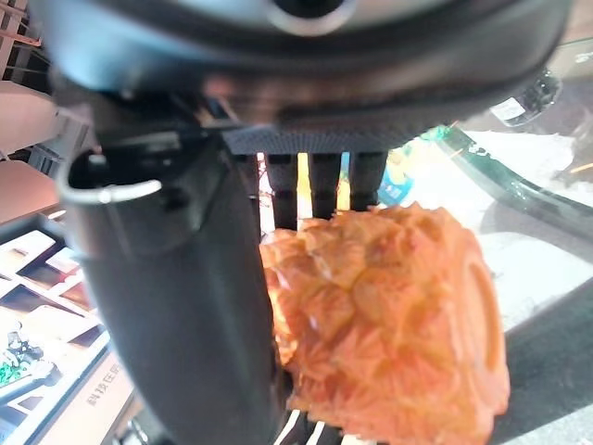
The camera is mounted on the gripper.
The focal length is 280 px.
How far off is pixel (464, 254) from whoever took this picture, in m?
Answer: 0.091m
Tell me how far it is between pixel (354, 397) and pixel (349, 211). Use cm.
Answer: 6.5cm
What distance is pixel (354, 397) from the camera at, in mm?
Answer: 85mm
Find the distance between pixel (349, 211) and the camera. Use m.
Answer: 0.112m
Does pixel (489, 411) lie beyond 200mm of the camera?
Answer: no
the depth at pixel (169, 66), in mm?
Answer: 46mm
